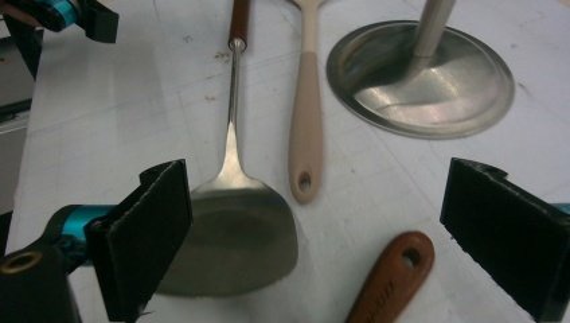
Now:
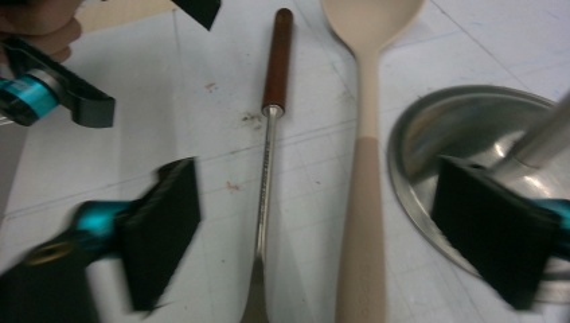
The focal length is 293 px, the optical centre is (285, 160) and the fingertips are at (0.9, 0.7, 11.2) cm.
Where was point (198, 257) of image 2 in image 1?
[186, 142]
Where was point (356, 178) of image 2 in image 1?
[301, 77]
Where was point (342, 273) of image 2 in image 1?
[291, 132]
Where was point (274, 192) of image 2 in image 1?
[241, 98]
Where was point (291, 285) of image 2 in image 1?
[257, 150]
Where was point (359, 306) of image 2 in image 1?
[303, 144]
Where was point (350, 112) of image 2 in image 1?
[298, 45]
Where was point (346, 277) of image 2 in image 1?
[294, 133]
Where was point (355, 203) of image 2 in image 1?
[300, 91]
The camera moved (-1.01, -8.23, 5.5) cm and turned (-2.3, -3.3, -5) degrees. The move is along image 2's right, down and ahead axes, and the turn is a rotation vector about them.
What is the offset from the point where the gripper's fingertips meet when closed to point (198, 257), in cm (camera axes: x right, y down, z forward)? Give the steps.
Match in image 1: (186, 142)
Lens distortion: small
Corrected for the turn = (186, 142) rotated by (2.3, 3.3, 5) degrees = (207, 123)
Parallax in y = 123 − 257 = -134 px
Pixels from centre = 123 − 160 = -37 px
Depth = (focal length × move down − pixels from centre × move ahead) / parallax = (293 × (-8.23) − (-37) × 5.5) / (-134) = (-2411.39 − (-203.5)) / (-134) = -2207.89 / (-134) = 16.5 cm
Right of the camera = (x − centre x) × depth / focal length = (198 − 285) × 16.5 / 293 = -4.9 cm
Down from the camera = (y − centre y) × depth / focal length = (257 − 160) × 16.5 / 293 = 5.5 cm
From the fingertips = (right, down, depth) − fingertips = (-4.9, 5.5, 16.5) − (0.9, 0.7, 11.2) = (-5.8, 4.8, 5.3) cm
Between the fingers? no
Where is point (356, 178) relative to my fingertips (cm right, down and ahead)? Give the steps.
Match in image 1: (301, 77)
Lens distortion: small
Corrected for the turn = (301, 77) rotated by (2.3, 3.3, 5) degrees = (326, 66)
Parallax in y = 66 − 178 = -112 px
Pixels from centre = 66 − 160 = -94 px
Depth = (focal length × move down − pixels from centre × move ahead) / parallax = (293 × (-8.23) − (-94) × 5.5) / (-112) = (-2411.39 − (-517)) / (-112) = -1894.39 / (-112) = 16.9 cm
Right of the camera = (x − centre x) × depth / focal length = (356 − 285) × 16.9 / 293 = 4.1 cm
Down from the camera = (y − centre y) × depth / focal length = (178 − 160) × 16.9 / 293 = 1.0 cm
From the fingertips = (right, down, depth) − fingertips = (4.1, 1.0, 16.9) − (0.9, 0.7, 11.2) = (3.2, 0.3, 5.7) cm
Between the fingers? no
